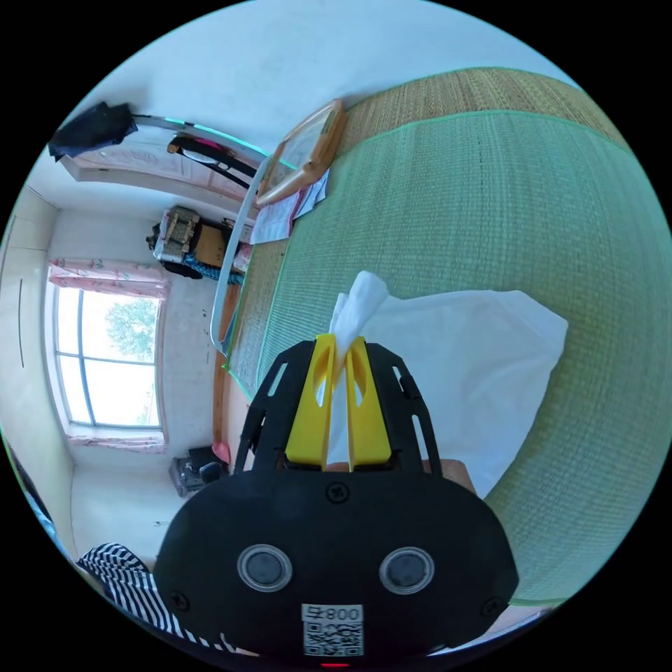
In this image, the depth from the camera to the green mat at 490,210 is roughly 21.5 centimeters.
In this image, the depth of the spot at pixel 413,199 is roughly 31.4 centimeters.
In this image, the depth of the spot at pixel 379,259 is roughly 36.6 centimeters.
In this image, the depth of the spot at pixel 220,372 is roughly 314.5 centimeters.
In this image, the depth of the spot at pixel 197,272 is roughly 232.0 centimeters.
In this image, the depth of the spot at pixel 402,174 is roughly 32.9 centimeters.
